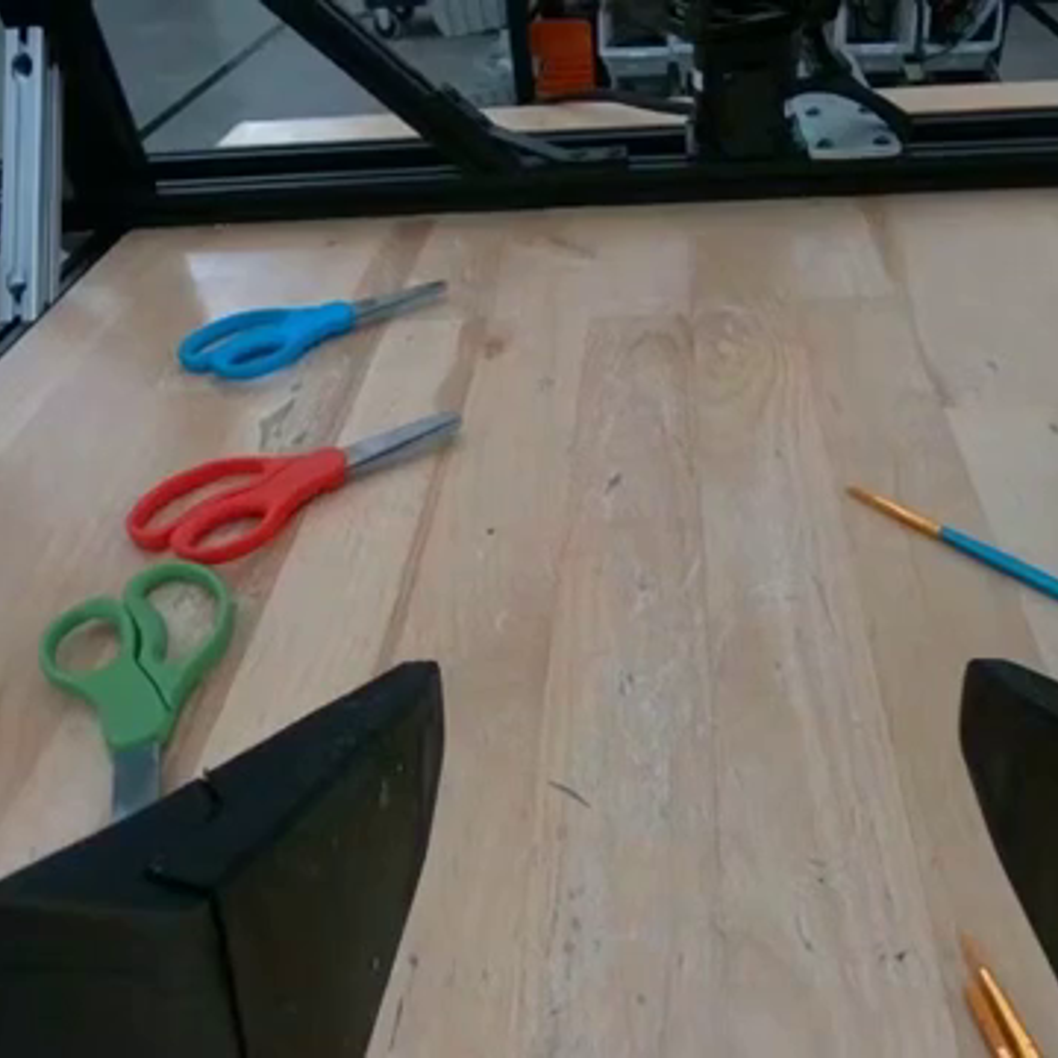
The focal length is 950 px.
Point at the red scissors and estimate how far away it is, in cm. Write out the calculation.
Location: (286, 480)
Edge pixels: (134, 539), (451, 433)
Apparent size = √((451 - 134)² + (539 - 433)²) = 334 px
Real size ≈ 12.0 cm
Depth = focal length · real size / apparent size = 950 · 12.0 / 334 = 34.1 cm
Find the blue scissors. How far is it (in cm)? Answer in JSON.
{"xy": [260, 339], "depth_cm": 42.6}
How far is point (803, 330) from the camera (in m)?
0.417
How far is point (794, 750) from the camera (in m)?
0.251
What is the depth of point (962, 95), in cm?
62.1
